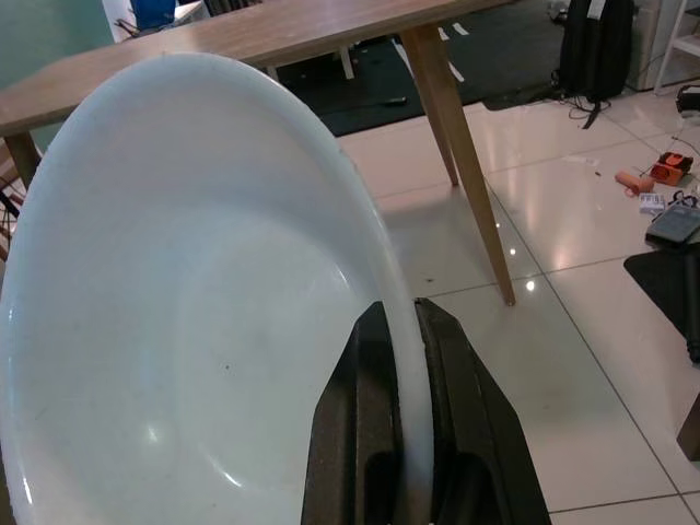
- how far away is the bowl at (x=197, y=329) from the camera in this shot
Give it in mm.
- 138mm
- what depth is the point at (x=200, y=237) at
Give it in mm.
- 133mm
- Give the depth of the point at (x=131, y=246) relative to the camera. Give it in mm.
- 134mm
- So how far away from us is the point at (x=351, y=178) in this picture (mm)?
- 72mm
